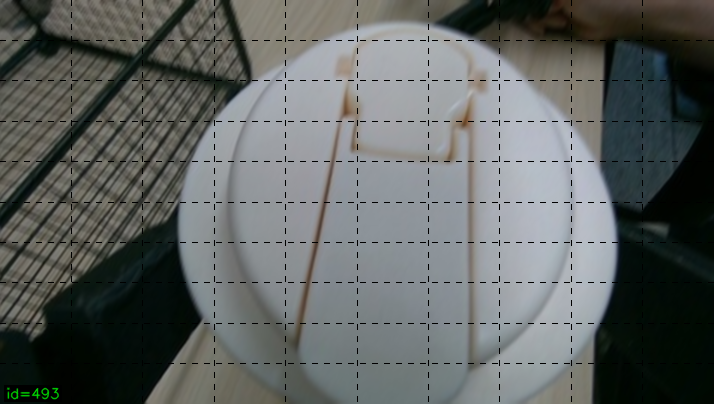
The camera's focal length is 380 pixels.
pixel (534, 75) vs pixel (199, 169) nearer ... Pixel (199, 169)
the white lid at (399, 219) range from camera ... 54 mm
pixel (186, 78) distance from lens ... 304 mm
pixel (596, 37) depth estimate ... 320 mm
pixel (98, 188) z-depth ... 260 mm
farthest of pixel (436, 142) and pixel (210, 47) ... Pixel (210, 47)
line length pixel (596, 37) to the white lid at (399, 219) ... 363 mm
